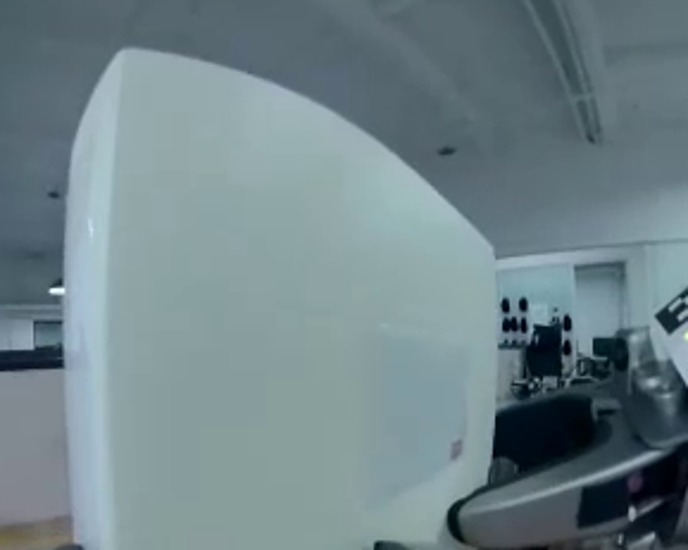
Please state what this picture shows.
A large, pale, box-like object with smooth surfaces stands close to the camera in an indoor room, with part of a grey and black gripper at the lower right.
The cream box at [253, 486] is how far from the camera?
6.0 centimetres
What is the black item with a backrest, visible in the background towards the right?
An office chair
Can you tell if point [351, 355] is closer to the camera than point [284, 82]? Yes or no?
yes
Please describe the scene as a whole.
The view is of an indoor space with a pale ceiling, dominated by a large off-white, box-shaped object in the foreground. Part of a grey and black mechanical device extends in from the right. Behind it, a black chair and several dark items against a light wall can be seen in the background.
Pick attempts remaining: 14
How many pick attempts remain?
There are 14 pick attempts remaining.
